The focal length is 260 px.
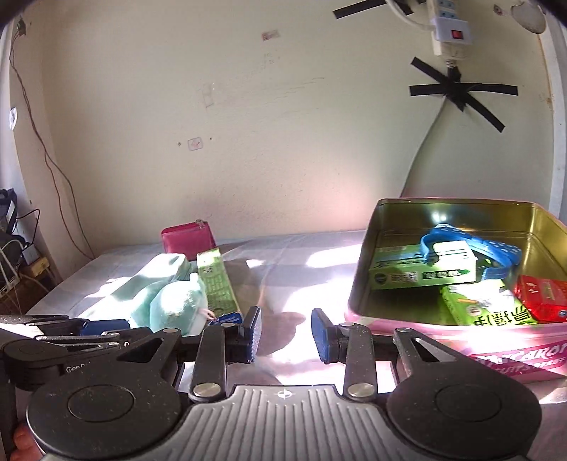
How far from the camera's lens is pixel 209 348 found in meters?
0.077

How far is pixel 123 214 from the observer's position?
614mm

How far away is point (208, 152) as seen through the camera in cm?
48.4

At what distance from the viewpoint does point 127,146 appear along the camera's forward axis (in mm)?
514

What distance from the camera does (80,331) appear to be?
6.70 inches

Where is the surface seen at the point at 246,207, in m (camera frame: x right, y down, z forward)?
(-0.082, -0.086, 0.525)

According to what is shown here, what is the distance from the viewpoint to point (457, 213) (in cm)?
37.3

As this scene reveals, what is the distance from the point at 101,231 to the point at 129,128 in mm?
348

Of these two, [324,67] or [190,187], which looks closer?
[324,67]

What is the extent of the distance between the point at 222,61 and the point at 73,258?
2.477ft

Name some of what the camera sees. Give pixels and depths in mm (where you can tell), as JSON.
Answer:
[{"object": "red box", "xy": [542, 298]}, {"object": "pink tin", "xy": [418, 326]}, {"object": "toy", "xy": [177, 301], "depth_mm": 238}, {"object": "power strip", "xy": [450, 32]}, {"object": "blue strap", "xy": [471, 244]}]

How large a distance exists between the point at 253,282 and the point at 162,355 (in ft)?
1.017

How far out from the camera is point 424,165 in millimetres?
403

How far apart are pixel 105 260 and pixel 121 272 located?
0.498 ft

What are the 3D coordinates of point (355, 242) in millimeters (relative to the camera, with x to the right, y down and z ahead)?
(118, -13, 440)

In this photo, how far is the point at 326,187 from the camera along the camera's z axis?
468 millimetres

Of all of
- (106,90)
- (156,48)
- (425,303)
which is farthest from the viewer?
(106,90)

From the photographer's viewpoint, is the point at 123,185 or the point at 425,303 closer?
the point at 425,303
